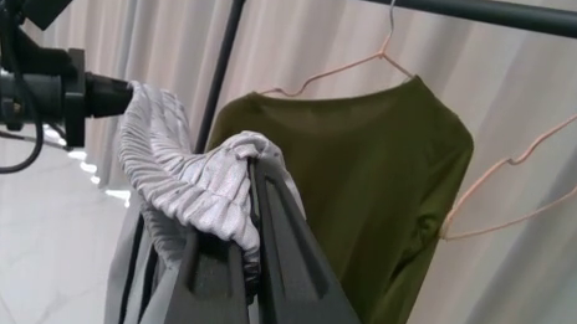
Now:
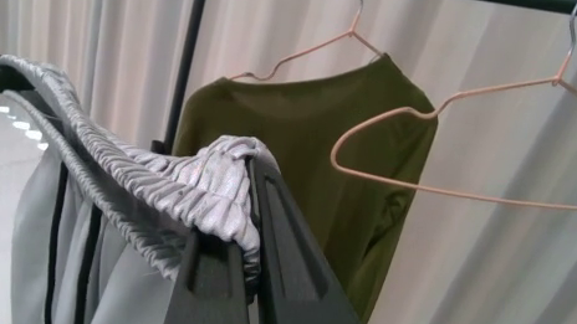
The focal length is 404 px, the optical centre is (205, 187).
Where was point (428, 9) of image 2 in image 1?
[458, 34]
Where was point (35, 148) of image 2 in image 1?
[65, 156]
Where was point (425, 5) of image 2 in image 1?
[456, 30]
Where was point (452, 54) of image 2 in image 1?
[482, 78]
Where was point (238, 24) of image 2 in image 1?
[268, 43]
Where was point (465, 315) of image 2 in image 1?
out of view
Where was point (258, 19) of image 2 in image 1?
[288, 39]
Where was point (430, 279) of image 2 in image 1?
[455, 304]
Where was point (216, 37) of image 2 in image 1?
[246, 56]
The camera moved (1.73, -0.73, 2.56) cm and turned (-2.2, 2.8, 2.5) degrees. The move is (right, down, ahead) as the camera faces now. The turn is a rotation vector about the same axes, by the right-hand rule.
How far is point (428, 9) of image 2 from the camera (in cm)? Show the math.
Match in image 1: (458, 34)
Lens distortion: small
With the camera's turn undone = (458, 34) rotated by (2.2, -2.8, -2.5) degrees = (428, 10)
Parallax in y = 10 - 9 = 1 px, too small to triangulate
Estimated depth: about 104.0 cm
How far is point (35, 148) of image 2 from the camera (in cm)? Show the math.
Match in image 1: (65, 156)
Lens distortion: small
With the camera's turn undone = (65, 156) rotated by (2.2, -2.8, -2.5) degrees = (40, 146)
Parallax in x = 40 - 35 = 5 px, too small to triangulate
Estimated depth: about 225.7 cm
